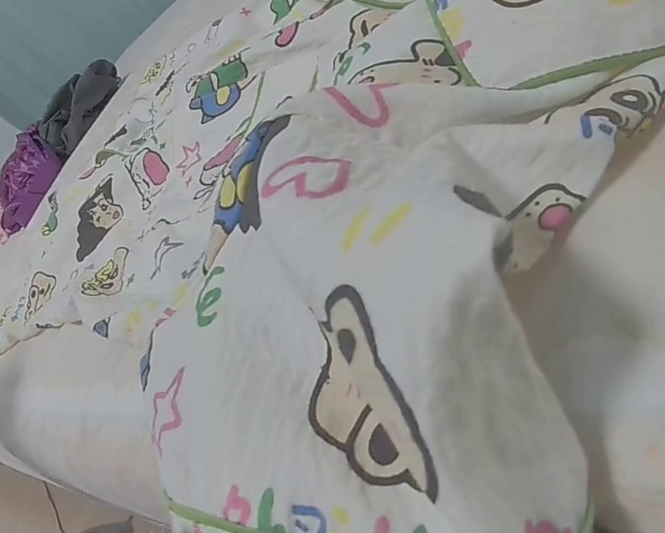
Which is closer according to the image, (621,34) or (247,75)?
(621,34)

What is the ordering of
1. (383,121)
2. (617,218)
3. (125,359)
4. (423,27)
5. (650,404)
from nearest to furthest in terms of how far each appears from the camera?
(650,404) < (617,218) < (383,121) < (423,27) < (125,359)

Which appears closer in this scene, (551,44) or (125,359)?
(551,44)

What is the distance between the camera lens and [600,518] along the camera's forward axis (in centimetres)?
6.9

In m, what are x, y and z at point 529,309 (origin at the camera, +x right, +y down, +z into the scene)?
(0.044, 0.009, 0.093)

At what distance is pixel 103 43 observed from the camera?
181.8 centimetres

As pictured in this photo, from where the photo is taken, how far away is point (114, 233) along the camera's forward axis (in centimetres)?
29.0

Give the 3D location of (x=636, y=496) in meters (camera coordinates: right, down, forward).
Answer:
(0.057, 0.041, 0.066)

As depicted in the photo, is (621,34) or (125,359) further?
(125,359)

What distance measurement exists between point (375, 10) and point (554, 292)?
0.554 feet

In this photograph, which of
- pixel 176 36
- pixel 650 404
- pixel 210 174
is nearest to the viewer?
pixel 650 404

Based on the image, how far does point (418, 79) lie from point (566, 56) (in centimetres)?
4.5

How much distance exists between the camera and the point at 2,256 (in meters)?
0.774

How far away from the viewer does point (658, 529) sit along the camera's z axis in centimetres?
6.2

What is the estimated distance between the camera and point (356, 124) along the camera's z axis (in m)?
0.117

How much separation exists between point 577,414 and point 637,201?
0.166 ft

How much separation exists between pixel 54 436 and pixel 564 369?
10.62 inches

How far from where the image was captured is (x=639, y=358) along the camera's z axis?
7.4 centimetres

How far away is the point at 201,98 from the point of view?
0.884 ft

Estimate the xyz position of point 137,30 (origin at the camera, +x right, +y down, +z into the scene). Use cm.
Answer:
(-86.3, -106.7, 177.2)

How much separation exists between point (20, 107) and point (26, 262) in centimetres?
236.7

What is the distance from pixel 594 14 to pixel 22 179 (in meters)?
0.949

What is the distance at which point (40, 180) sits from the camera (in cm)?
71.5
